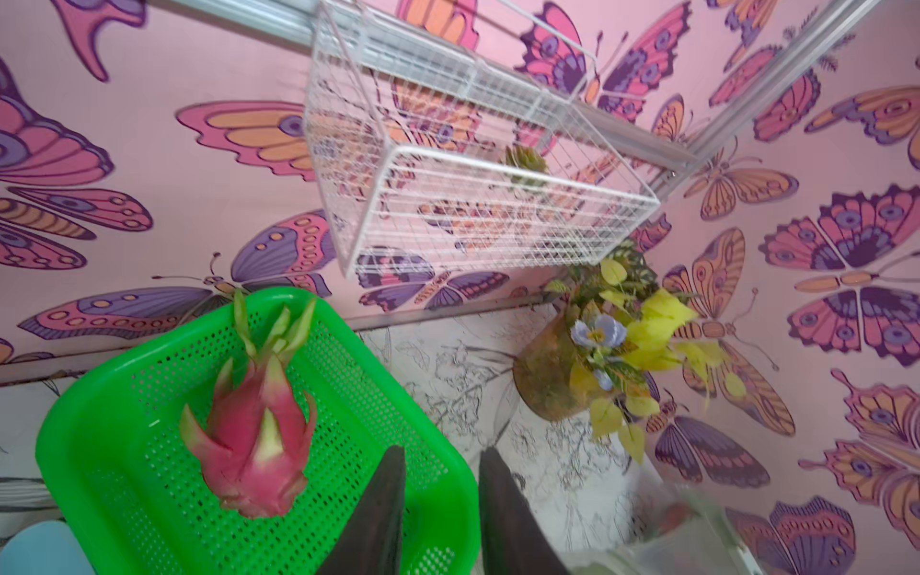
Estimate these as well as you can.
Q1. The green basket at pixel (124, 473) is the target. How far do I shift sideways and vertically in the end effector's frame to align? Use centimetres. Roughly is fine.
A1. left by 31 centimetres and down by 21 centimetres

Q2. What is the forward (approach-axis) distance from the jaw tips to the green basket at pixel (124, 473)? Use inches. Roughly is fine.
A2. approx. 5 inches

